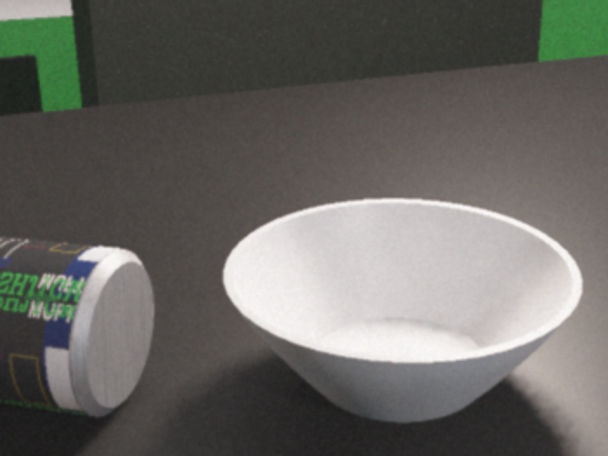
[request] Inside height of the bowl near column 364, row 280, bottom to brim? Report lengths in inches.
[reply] 1.8in.
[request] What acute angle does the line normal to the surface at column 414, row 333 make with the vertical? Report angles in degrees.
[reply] 0°.
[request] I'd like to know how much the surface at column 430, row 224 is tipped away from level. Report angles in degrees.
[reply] 59°.
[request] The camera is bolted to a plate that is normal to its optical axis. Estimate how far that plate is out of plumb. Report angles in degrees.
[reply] 24°.
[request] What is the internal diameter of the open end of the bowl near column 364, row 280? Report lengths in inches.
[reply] 5.5in.
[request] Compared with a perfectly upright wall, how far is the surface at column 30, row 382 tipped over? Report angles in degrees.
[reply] 10°.
